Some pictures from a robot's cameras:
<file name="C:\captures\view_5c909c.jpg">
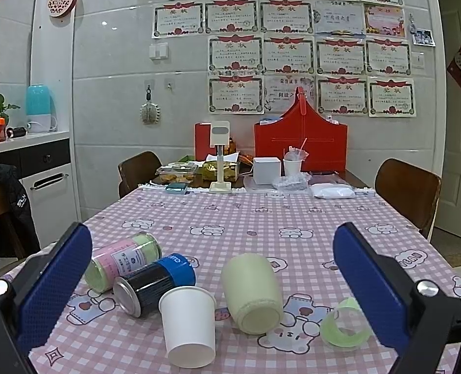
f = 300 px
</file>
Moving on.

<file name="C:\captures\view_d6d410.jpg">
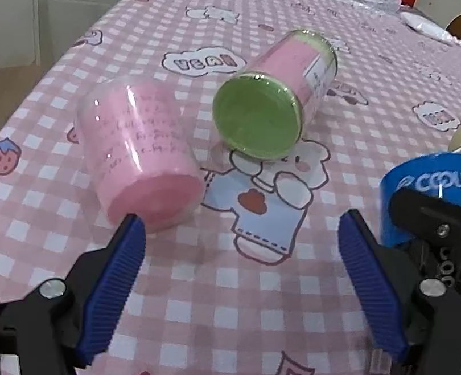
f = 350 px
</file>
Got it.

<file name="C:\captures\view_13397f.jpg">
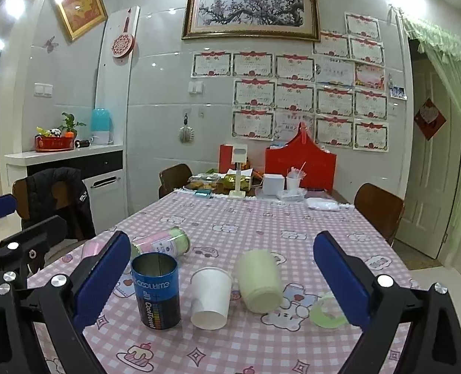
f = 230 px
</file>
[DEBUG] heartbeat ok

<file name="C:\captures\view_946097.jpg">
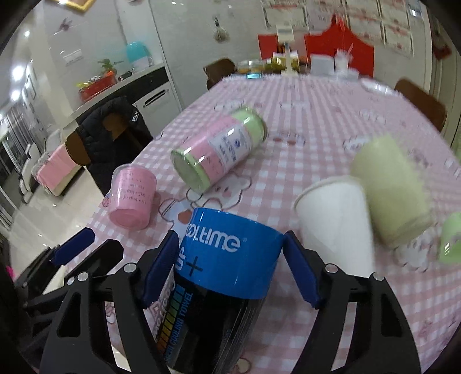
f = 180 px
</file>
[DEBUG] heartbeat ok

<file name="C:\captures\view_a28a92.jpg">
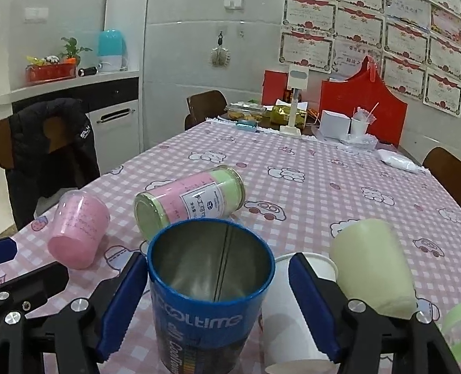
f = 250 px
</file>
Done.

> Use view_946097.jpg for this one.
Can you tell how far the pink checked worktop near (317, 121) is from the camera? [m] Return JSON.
{"value_m": 0.31}
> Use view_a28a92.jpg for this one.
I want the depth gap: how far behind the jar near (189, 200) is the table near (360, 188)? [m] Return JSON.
{"value_m": 0.22}
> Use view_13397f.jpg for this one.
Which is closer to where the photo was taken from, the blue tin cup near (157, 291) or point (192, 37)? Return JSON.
{"value": "blue tin cup near (157, 291)"}
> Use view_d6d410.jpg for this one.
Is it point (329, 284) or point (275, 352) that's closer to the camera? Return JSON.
{"value": "point (275, 352)"}
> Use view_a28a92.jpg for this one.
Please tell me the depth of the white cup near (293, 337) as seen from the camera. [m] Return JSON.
{"value_m": 0.14}
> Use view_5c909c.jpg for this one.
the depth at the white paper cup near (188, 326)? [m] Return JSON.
{"value_m": 0.31}
